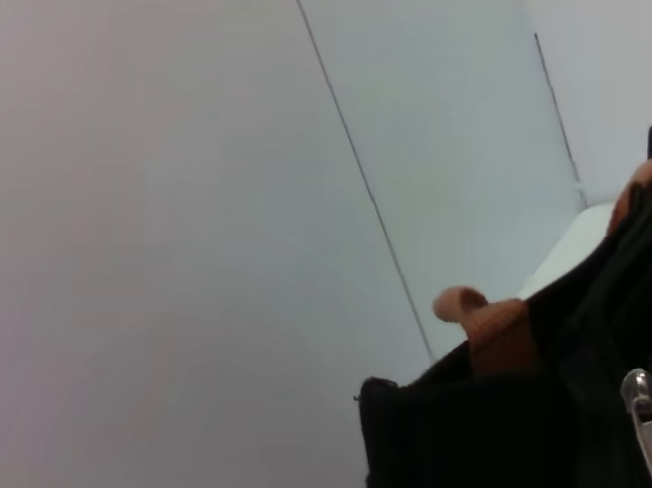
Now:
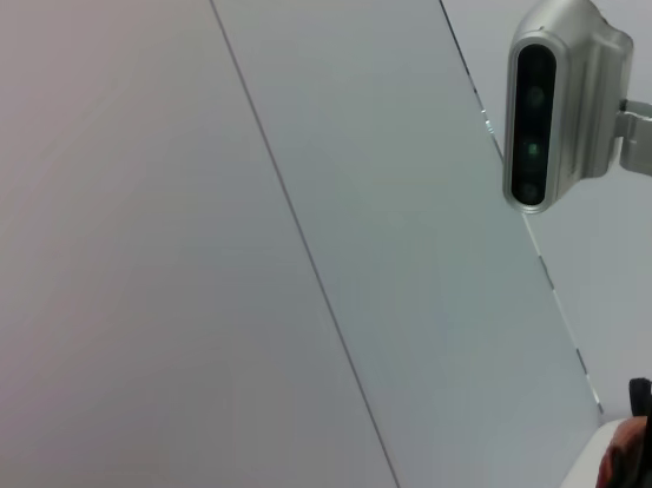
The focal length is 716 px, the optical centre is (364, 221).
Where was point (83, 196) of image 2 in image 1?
out of view
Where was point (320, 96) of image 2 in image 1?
out of view
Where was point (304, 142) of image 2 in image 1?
out of view
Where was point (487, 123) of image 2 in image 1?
out of view
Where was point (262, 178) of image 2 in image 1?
out of view
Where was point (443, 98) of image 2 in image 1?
out of view
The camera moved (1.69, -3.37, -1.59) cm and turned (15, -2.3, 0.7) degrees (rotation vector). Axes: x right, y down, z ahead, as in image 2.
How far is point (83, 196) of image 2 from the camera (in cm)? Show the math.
Match in image 1: out of view, so can't triangulate
Depth by eye ~ 42.9 cm
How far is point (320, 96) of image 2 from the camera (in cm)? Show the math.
Match in image 1: out of view, so can't triangulate
Depth by eye ~ 64.0 cm
